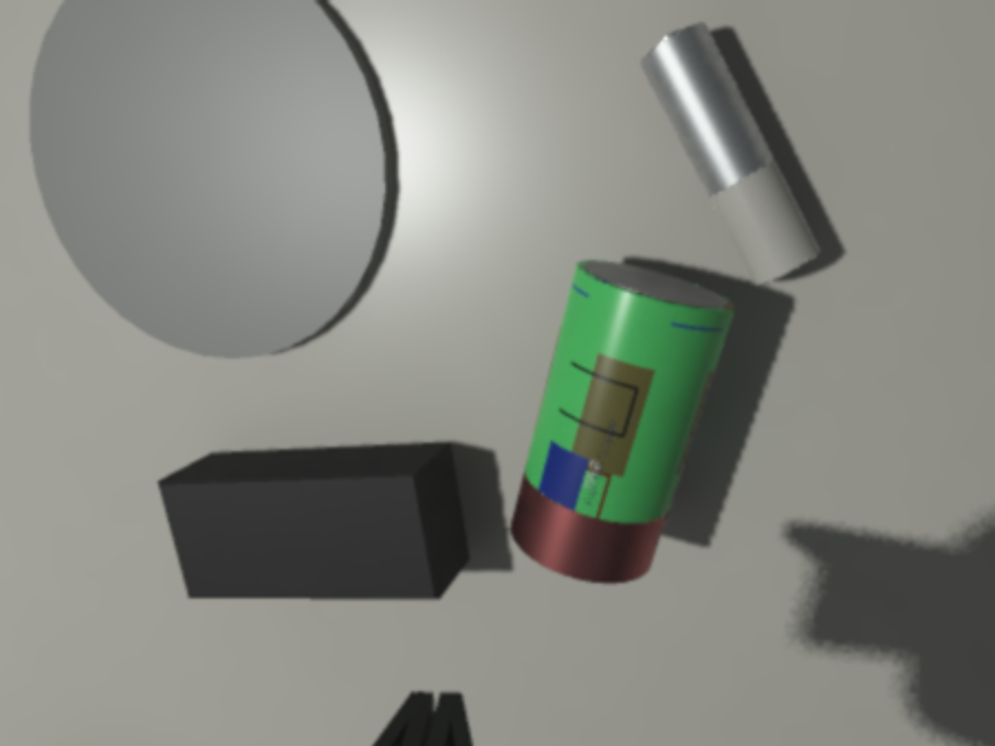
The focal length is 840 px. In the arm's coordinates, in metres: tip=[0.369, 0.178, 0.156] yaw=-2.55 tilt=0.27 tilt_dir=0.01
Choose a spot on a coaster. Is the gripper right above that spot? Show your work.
Coaster: pixel (212, 166)
Going straight down, the gripper lands at: (543, 530)
Error right in the picture: about -0.088 m
Error up in the picture: about 0.070 m
Picture right, in the arm's axes = (cos(yaw), sin(yaw)) = (cos(-2.55), sin(-2.55)) = (-0.830, -0.558)
Picture up, in the arm's axes = (-sin(yaw), cos(yaw)) = (0.558, -0.830)
Move = error right * picture right + error up * picture up = -0.088 * (-0.830, -0.558) + 0.070 * (0.558, -0.830) = (0.112, -0.009) m
New position = tip + move = (0.369, 0.178) + (0.112, -0.009) = (0.481, 0.169) m
Length of the move = sqrt(0.112^2 + (-0.009)^2) = 0.112 m
Lined up (within 0.02 m)? 0.112 >= 0.02, so no
